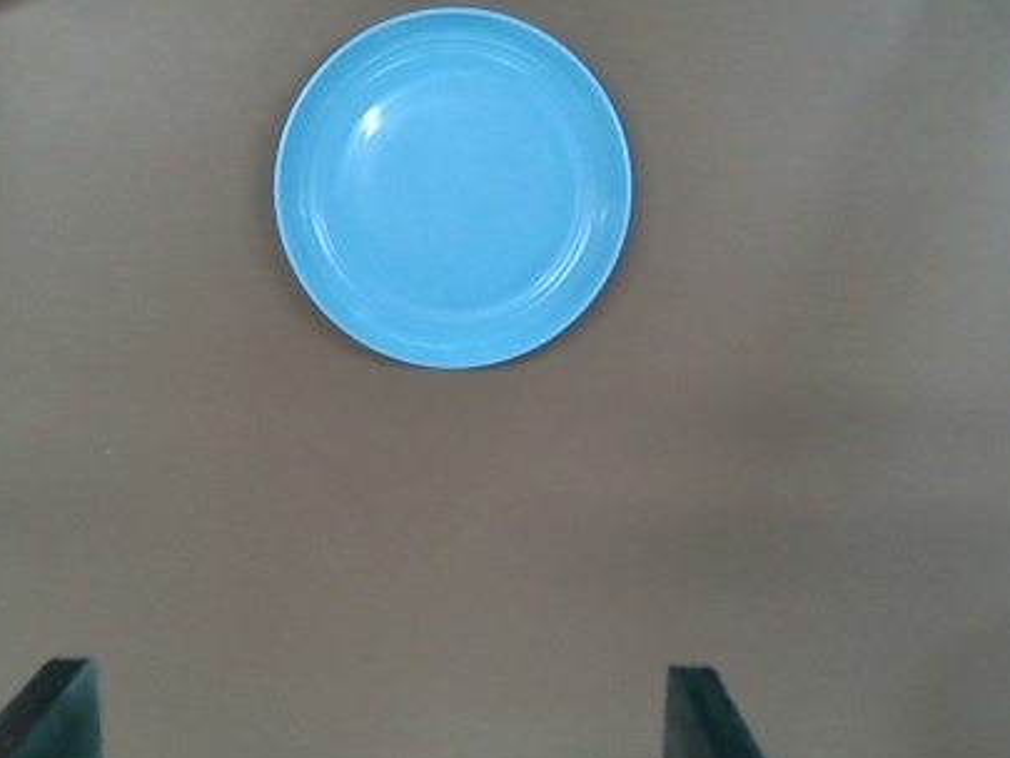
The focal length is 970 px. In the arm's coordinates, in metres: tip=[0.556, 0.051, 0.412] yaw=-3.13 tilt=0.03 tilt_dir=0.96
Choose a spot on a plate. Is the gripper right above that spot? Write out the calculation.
Plate: pixel (452, 190)
Where the gripper would land: (441, 344)
Offset right in the picture: about 0.008 m
Offset up in the picture: about 0.089 m
Picture right, in the arm's axes = (cos(yaw), sin(yaw)) = (cos(-3.13), sin(-3.13)) = (-1.000, -0.012)
Picture up, in the arm's axes = (-sin(yaw), cos(yaw)) = (0.012, -1.000)
Move = offset right * picture right + offset up * picture up = 0.008 * (-1.000, -0.012) + 0.089 * (0.012, -1.000) = (-0.007, -0.089) m
New position = tip + move = (0.556, 0.051) + (-0.007, -0.089) = (0.549, -0.038) m
Distance to move = sqrt((-0.007)^2 + (-0.089)^2) = 0.089 m
Lined up (within 0.02 m)? 0.089 >= 0.02, so no
